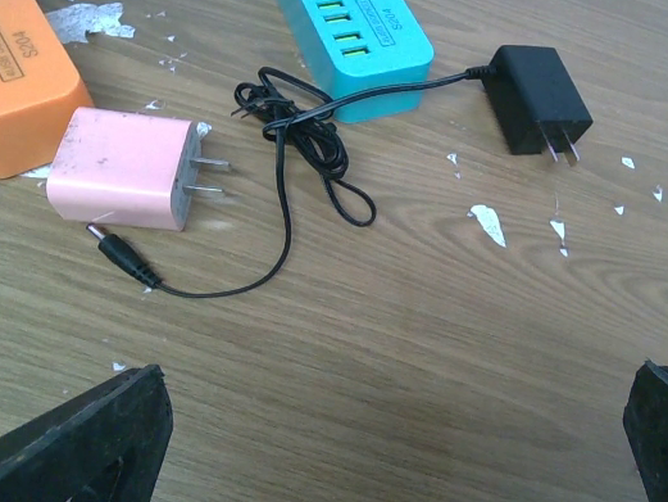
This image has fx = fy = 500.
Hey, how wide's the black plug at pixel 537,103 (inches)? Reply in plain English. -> The true width of the black plug at pixel 537,103 is 1.6 in.
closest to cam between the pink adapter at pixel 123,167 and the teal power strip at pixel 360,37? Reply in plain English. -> The pink adapter at pixel 123,167 and the teal power strip at pixel 360,37 differ in depth, and the closer of them is the pink adapter.
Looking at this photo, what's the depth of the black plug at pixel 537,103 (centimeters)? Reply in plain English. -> The camera sees the black plug at pixel 537,103 at a depth of 23.1 cm.
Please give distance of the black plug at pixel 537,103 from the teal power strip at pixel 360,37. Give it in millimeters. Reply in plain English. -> The straight-line distance between the black plug at pixel 537,103 and the teal power strip at pixel 360,37 is 87 mm.
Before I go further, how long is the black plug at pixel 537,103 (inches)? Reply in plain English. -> The maximum extent of the black plug at pixel 537,103 is roughly 2.2 in.
